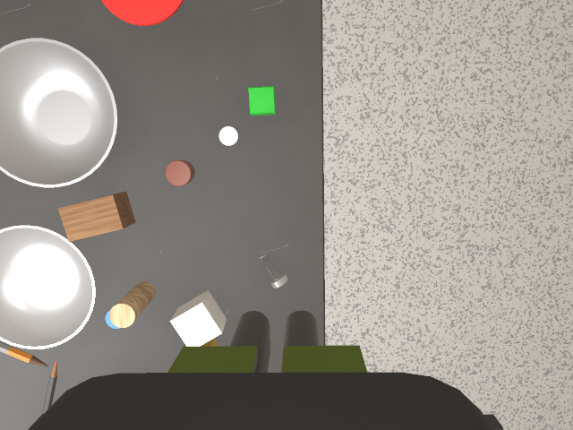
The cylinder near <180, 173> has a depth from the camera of 44.0 cm.
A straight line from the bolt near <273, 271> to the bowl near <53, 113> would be 28.6 cm long.
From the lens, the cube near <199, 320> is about 44.6 cm away.
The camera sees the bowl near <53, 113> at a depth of 44.6 cm.
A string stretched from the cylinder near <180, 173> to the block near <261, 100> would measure 11.2 cm.
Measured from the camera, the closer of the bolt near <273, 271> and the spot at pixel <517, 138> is the bolt near <273, 271>.
